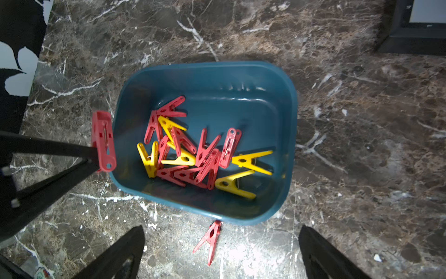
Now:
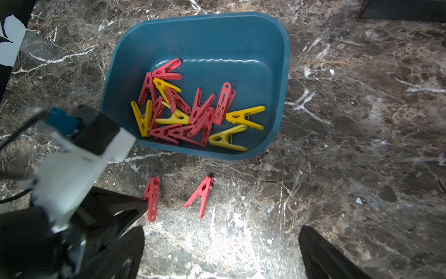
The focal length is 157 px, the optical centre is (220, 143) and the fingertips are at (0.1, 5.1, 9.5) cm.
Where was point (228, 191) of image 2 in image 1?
[236, 237]
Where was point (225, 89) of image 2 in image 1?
[231, 134]
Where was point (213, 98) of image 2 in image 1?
[218, 139]
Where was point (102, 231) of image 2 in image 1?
out of view
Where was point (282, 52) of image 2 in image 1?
[289, 102]
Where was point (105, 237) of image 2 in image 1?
out of view
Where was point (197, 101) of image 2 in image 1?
[202, 142]
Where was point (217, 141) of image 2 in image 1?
[223, 186]
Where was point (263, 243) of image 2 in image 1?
out of view
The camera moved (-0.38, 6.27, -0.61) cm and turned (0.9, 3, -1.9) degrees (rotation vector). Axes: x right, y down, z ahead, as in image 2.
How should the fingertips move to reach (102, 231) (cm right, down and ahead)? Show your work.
Same point in image 1: out of view, so can't triangulate
Depth by eye ~ 13.0 cm
Right of the camera ~ -9.8 cm
Down from the camera ~ 6.9 cm
From the fingertips = (right, down, depth) - fingertips = (-9.8, 6.9, 13.0) - (0.1, 5.1, 9.5) = (-9.9, 1.8, 3.5) cm
Between the fingers? no
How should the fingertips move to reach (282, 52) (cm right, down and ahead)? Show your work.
Same point in image 1: (289, 102)
Lens distortion: small
Corrected for the turn = (289, 102) rotated by (-0.9, -3, 1.9) degrees = (280, 108)
Disparity in y = 108 - 52 = 56 px
Pixels from centre = 108 - 143 = -35 px
Depth = (focal length * move down - pixels from centre * move ahead) / disparity = (157 * 6.27 - (-35) * (-0.61)) / 56 = (984.39 - 21.35) / 56 = 963.04 / 56 = 17.2 cm
Right of the camera ~ 6.8 cm
Down from the camera ~ -9.3 cm
From the fingertips = (right, down, depth) - fingertips = (6.8, -9.3, 17.2) - (0.1, 5.1, 9.5) = (6.7, -14.4, 7.7) cm
Between the fingers? no
